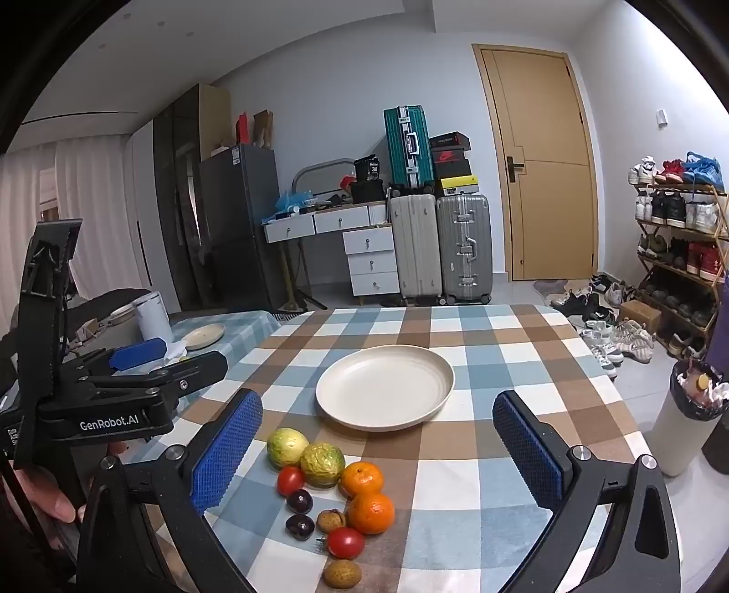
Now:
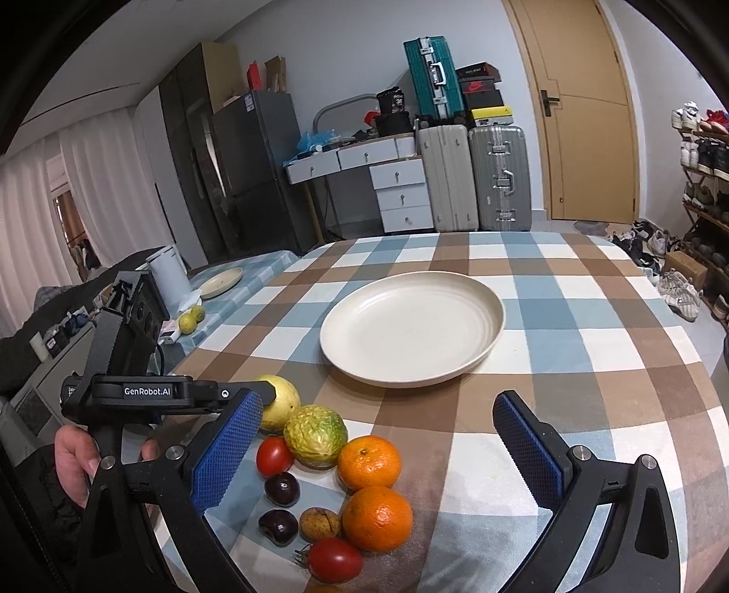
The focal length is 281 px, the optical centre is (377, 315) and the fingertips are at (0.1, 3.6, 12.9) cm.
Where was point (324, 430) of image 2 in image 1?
[332, 457]
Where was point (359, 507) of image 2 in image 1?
[359, 503]
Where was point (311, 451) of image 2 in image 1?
[323, 471]
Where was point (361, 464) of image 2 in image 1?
[358, 478]
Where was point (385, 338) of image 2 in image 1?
[366, 397]
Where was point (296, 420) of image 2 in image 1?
[311, 451]
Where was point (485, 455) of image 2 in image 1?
[441, 473]
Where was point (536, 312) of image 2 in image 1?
[481, 375]
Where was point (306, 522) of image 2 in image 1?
[323, 518]
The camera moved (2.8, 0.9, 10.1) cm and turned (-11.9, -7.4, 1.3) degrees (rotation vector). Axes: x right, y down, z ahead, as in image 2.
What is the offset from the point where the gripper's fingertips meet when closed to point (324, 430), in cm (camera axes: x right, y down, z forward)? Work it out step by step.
Same point in image 1: (332, 457)
Lens distortion: noticeable, but triangulation still works here
Without the rotation = (332, 457) rotated by (11.9, 7.4, -1.3) degrees = (373, 389)
Parallax in x = 373 − 324 = 49 px
Pixels from centre = 373 − 377 = -4 px
Depth = (focal length × move right − pixels from centre × move ahead) / parallax = (281 × 2.8 − (-4) × 10.1) / 49 = (786.8 − (-40.4)) / 49 = 827.2 / 49 = 16.9 cm
Right of the camera ≈ -3.4 cm
Down from the camera ≈ 7.5 cm
Offset = (right, down, depth) − fingertips = (-3.4, 7.5, 16.9) − (0.1, 3.6, 12.9) = (-3.5, 3.9, 4.0) cm
Between the fingers? no
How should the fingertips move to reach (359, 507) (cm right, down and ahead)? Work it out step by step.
Same point in image 1: (359, 503)
Lens distortion: too large to triangulate
Depth ≈ 12.6 cm
Right of the camera ≈ -1.0 cm
Down from the camera ≈ 10.4 cm
Offset = (right, down, depth) − fingertips = (-1.0, 10.4, 12.6) − (0.1, 3.6, 12.9) = (-1.1, 6.8, -0.3) cm
Between the fingers? no
